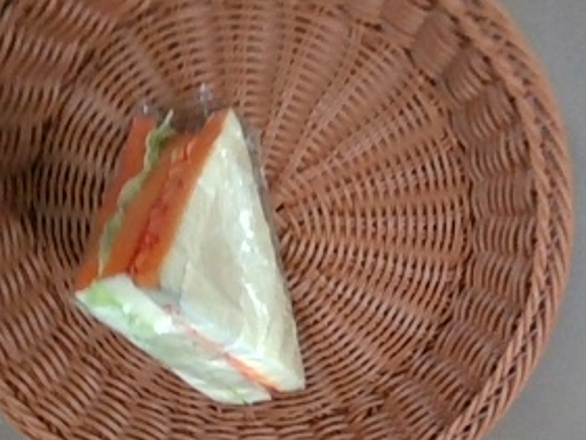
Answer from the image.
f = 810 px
[request] distance pixel x=524, y=147 and the basket near x=434, y=163
Roughly is fine.
[reply] 5cm.
[request] Is the wedge near x=188, y=263 at a shallower depth than the basket near x=434, y=163? Reply YES or NO.
[reply] YES.
[request] What's the depth of pixel x=432, y=57 in this frame? Roughly is fine.
[reply] 37cm.
[request] Next, the distance between pixel x=566, y=347 and the wedge near x=188, y=263. Roughly is fine.
[reply] 22cm.
[request] Estimate the real-world distance between pixel x=147, y=130 and pixel x=432, y=57. Roughly is fine.
[reply] 13cm.
[request] From this vantage point, how far off is pixel x=480, y=74? Roughly is fine.
[reply] 35cm.
